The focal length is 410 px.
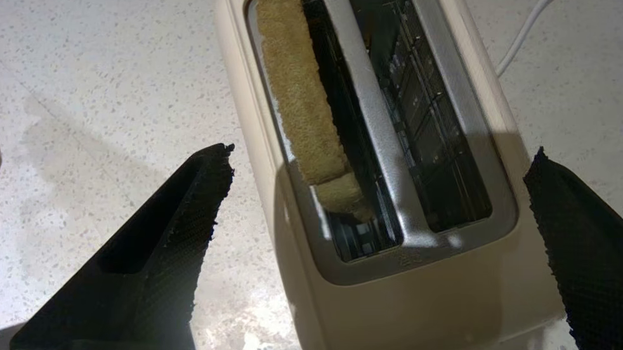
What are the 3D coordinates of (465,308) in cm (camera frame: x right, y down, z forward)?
(6.6, 5.6, 16.8)

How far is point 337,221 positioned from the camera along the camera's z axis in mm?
180

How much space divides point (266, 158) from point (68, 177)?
0.259 meters

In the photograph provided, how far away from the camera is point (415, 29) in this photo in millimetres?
201

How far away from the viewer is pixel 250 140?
0.192 m

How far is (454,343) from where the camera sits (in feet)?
0.551

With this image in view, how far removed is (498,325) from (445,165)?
0.242ft

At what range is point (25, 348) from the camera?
6.5 centimetres

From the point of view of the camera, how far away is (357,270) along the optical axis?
0.174 metres

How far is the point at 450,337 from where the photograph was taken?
0.550 ft

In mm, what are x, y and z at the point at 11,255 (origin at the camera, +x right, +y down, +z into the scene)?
(-246, 66, 355)

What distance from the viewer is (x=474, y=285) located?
0.557ft

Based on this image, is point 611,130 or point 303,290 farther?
point 611,130

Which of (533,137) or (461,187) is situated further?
(533,137)

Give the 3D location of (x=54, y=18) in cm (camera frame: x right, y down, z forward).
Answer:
(-23.8, -14.5, 40.2)

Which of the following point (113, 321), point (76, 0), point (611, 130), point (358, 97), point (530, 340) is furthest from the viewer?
point (76, 0)

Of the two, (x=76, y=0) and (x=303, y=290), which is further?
(x=76, y=0)

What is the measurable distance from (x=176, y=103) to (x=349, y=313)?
0.275m

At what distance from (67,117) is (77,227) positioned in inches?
3.89

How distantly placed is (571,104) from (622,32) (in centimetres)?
9.2

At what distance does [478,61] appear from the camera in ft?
0.616

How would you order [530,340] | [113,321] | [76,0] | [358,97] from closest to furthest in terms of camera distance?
[113,321] < [358,97] < [530,340] < [76,0]

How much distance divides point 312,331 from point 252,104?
0.104 meters
